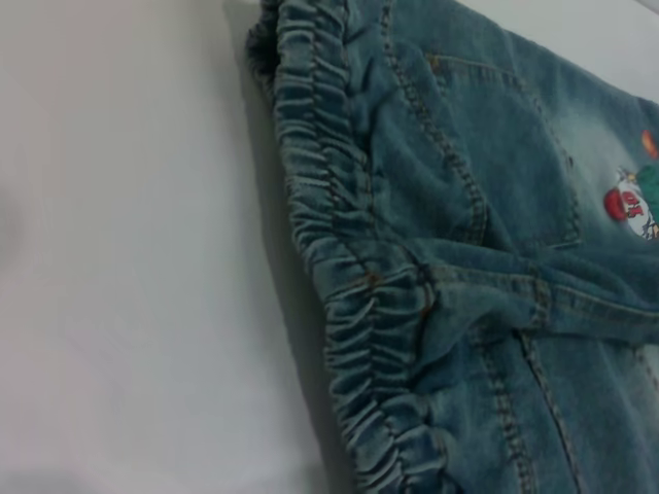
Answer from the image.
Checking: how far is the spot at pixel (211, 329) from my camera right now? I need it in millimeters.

232 millimeters.

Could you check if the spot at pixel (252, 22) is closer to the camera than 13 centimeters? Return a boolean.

False

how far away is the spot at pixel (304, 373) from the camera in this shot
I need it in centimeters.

25.6 centimeters.

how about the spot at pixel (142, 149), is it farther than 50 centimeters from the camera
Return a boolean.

False

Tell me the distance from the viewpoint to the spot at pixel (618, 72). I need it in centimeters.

58.8 centimeters.

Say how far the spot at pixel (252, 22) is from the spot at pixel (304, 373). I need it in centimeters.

16.5 centimeters.

